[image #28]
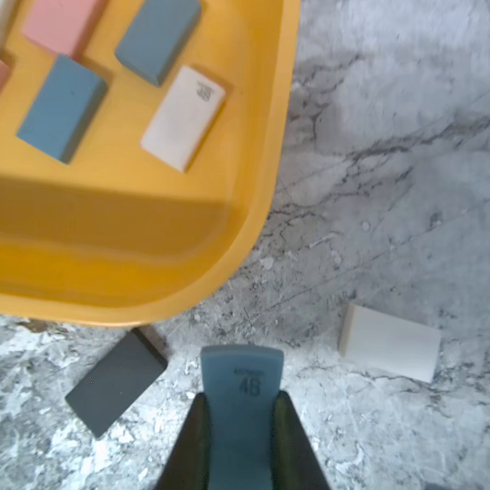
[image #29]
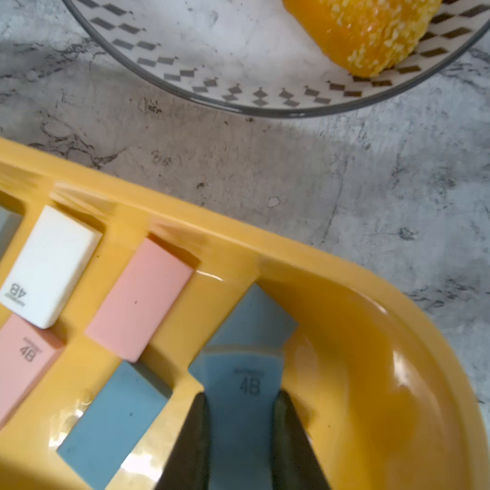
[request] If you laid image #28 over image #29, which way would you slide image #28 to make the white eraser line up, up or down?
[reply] down
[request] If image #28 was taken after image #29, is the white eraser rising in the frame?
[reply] yes
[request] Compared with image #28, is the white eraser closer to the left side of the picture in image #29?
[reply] yes
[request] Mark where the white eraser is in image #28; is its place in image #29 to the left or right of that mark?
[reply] left
